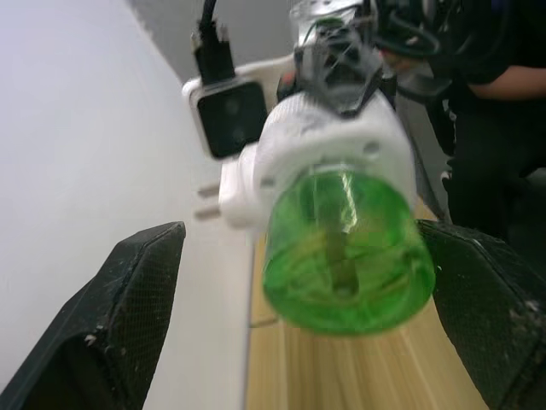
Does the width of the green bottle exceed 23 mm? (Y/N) Y
